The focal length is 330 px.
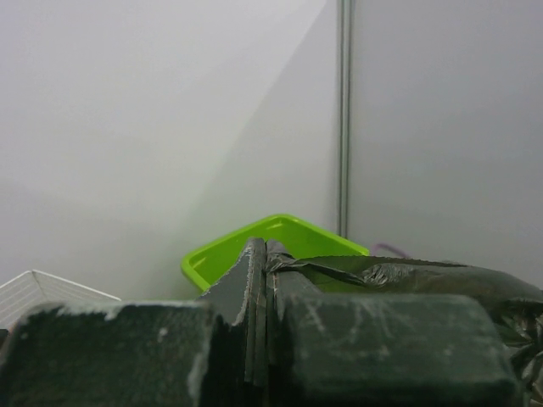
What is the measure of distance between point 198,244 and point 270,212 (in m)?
0.23

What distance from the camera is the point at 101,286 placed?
0.69 m

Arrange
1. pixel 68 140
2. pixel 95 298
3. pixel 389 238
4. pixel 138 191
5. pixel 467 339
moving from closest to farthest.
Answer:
pixel 467 339 → pixel 95 298 → pixel 68 140 → pixel 138 191 → pixel 389 238

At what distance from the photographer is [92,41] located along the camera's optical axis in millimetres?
568

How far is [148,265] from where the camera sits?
2.458ft

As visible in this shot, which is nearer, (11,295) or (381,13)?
(11,295)

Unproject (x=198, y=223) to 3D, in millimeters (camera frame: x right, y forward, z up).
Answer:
(-178, 800, -43)

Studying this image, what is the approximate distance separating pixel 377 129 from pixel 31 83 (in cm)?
78.4

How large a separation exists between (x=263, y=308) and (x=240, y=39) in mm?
766

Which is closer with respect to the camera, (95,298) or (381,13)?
(95,298)

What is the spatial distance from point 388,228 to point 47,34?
920 mm

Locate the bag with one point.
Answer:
[407,275]

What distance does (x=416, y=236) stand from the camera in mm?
937

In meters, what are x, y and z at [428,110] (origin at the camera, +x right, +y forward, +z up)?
(0.374, 0.791, 0.227)

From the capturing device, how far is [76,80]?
0.57 m

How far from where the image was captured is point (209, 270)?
72.3cm

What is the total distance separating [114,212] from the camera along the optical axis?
0.67 m

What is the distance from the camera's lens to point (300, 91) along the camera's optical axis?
34.58 inches
